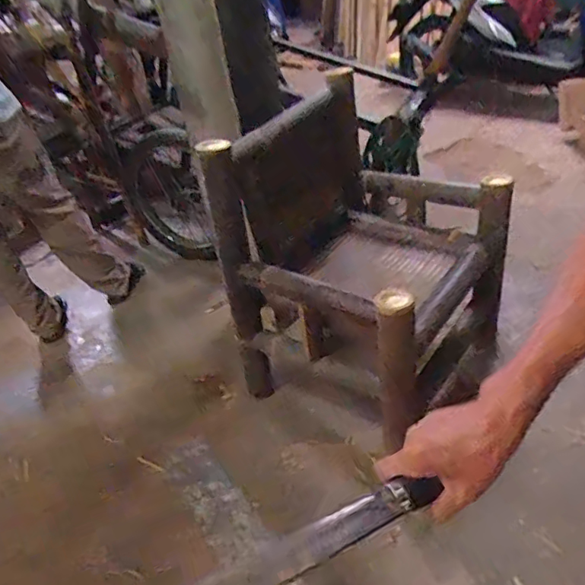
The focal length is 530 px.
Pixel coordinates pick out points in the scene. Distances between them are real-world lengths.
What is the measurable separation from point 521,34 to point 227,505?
7.600 ft

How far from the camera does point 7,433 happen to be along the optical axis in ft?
5.401

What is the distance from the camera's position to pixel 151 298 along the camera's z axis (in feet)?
6.643

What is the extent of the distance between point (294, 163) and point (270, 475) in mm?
773

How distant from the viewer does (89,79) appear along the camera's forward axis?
6.700ft

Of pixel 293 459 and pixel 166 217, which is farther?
pixel 166 217

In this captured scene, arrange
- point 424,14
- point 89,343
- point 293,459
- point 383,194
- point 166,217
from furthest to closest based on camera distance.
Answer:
point 424,14, point 166,217, point 89,343, point 383,194, point 293,459

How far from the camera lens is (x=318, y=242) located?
147.5cm

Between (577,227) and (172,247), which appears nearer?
(577,227)

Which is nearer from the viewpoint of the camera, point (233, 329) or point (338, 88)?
point (338, 88)

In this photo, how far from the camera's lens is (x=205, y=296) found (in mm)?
2092

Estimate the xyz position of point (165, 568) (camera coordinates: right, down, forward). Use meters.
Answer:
(-0.281, 0.610, 1.159)

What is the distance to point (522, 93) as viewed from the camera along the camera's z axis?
224.9 cm

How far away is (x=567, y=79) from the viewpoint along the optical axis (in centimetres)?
218.5

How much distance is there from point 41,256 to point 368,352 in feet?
4.795

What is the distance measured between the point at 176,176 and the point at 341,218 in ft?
2.324

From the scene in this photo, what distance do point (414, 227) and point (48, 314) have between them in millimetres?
1258

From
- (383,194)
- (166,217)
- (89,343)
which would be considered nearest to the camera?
(383,194)

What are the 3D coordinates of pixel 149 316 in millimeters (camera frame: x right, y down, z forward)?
(-537, 91, 1957)

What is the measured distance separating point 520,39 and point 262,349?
181.9 centimetres

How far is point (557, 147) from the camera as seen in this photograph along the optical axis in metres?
2.116

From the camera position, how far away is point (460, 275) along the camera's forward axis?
1.243 metres

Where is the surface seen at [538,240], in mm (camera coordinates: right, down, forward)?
(903, -193, 1951)
